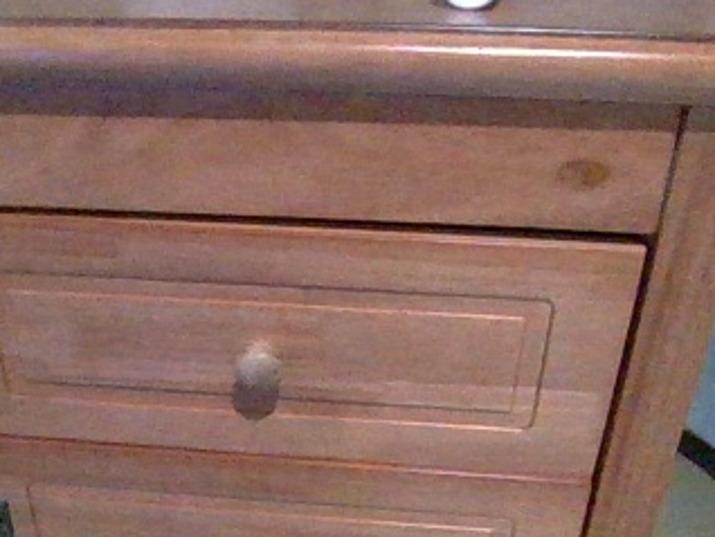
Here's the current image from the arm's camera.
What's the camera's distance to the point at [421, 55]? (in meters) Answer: 0.387
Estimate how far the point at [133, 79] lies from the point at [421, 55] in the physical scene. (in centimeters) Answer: 12.7
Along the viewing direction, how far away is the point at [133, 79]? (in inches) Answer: 15.7
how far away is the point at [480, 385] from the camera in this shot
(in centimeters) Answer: 47.8
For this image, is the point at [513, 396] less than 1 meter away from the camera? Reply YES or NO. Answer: YES.
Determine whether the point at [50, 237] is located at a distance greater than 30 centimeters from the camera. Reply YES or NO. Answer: YES.
